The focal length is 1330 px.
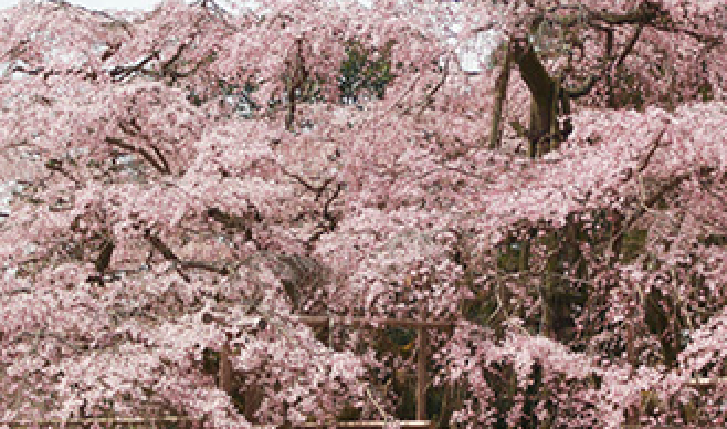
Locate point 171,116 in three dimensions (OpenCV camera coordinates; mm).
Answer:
(-1807, -937, 12804)

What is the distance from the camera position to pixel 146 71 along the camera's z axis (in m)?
13.7

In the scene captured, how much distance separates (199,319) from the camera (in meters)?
10.9

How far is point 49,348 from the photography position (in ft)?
36.0

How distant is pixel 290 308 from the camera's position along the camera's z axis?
11123mm

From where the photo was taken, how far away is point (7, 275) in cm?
1213

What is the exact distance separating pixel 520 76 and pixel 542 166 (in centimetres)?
206

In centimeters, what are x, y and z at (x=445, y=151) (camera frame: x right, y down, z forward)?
(81, -62, 1306)

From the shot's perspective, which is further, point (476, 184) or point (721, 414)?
point (476, 184)

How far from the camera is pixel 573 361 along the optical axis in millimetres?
10099

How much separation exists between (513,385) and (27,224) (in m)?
4.61

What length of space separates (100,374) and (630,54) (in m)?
6.15

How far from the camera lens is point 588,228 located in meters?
11.3

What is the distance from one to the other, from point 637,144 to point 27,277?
5668 mm

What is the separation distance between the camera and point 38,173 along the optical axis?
13.6 m

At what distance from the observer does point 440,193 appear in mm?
12072

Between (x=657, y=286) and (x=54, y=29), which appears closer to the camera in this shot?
(x=657, y=286)

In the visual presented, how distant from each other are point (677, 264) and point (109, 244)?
5141 millimetres

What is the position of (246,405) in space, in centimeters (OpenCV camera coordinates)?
(-95, 157, 1124)

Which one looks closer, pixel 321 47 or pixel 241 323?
pixel 241 323

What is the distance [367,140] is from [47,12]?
3643 mm
